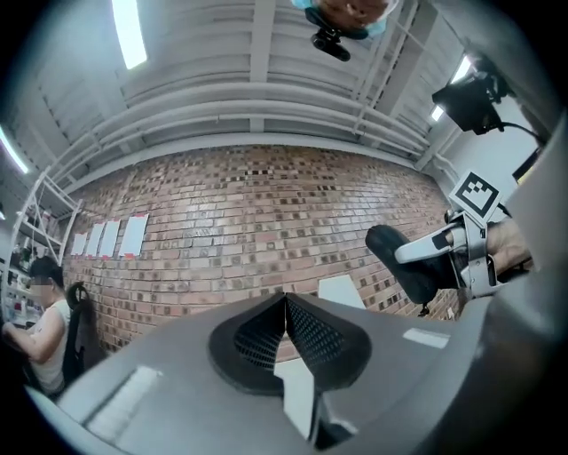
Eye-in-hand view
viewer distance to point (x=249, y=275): 0.638m
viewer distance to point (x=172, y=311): 0.486m
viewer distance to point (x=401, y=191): 1.227m
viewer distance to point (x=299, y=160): 1.132m
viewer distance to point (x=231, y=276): 0.622m
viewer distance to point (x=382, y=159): 1.522m
